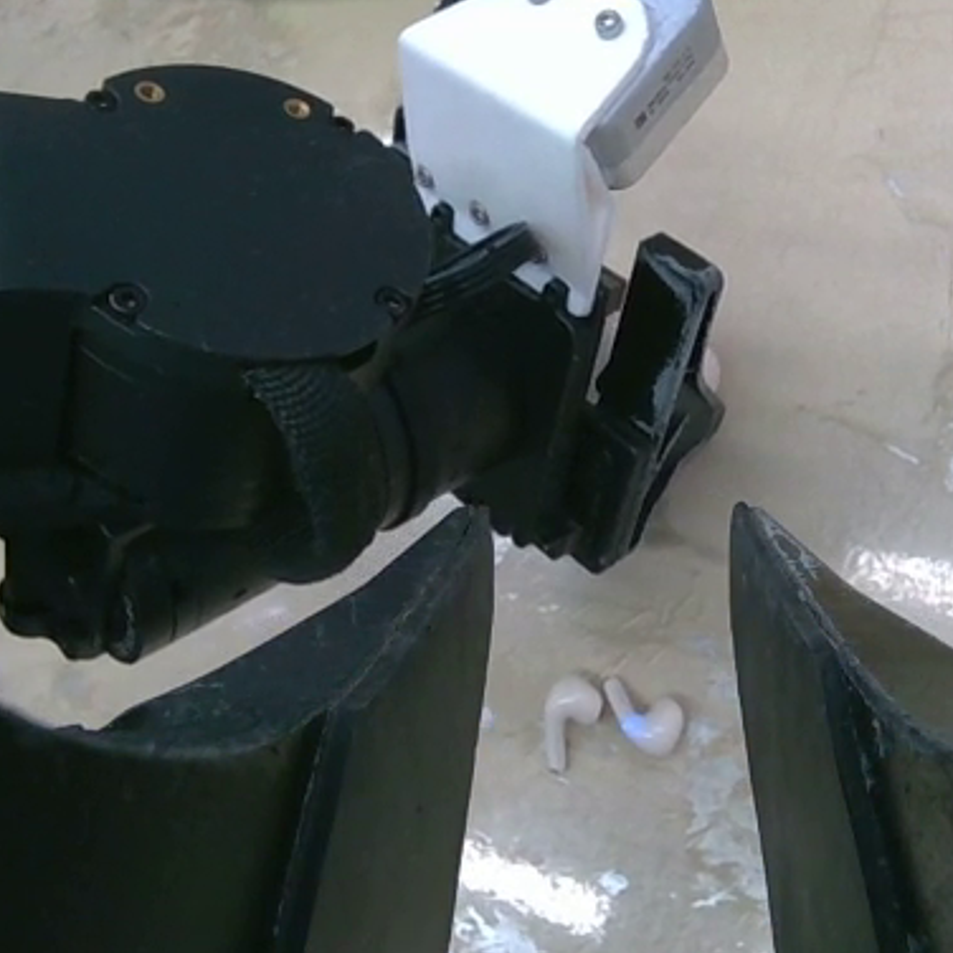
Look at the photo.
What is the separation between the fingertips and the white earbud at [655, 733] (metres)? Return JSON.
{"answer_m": 0.184}
